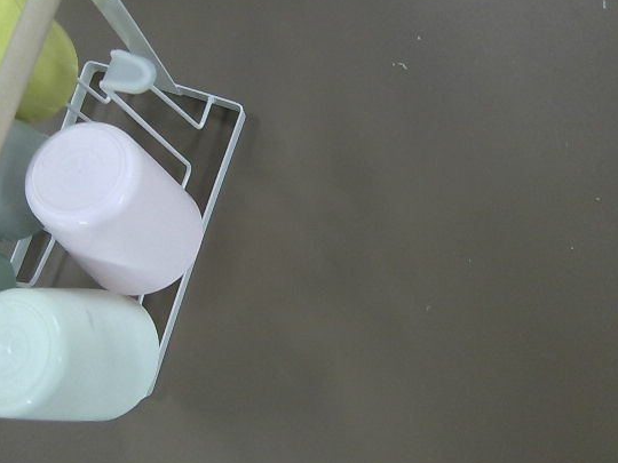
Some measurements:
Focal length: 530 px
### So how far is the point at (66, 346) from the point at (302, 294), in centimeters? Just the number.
19.1

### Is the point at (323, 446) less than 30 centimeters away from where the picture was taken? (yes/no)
No.

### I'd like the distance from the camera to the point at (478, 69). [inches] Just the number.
16.6

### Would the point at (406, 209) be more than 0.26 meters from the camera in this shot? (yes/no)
Yes.

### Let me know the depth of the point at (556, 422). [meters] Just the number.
0.376

